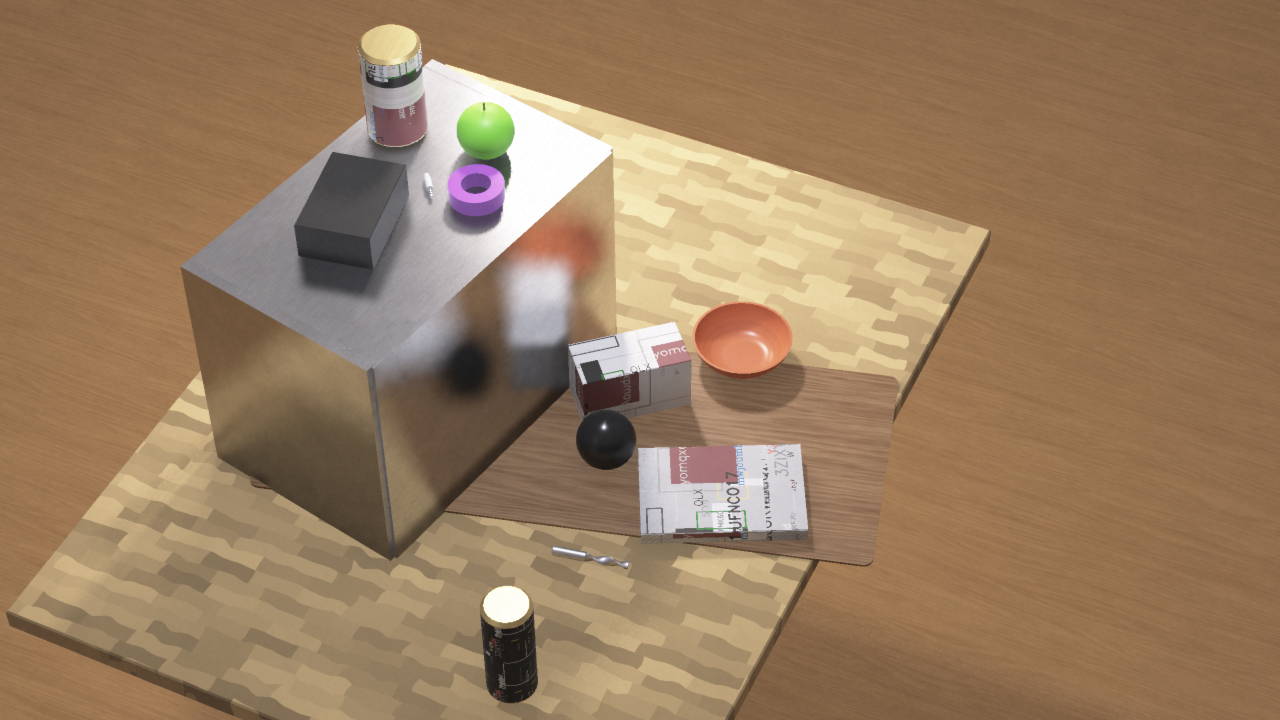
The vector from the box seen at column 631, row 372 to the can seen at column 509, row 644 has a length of 0.41 m.
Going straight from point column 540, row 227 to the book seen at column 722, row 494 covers 0.36 m.
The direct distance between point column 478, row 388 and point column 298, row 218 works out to 0.27 m.
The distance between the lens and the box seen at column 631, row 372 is 2.80 m.
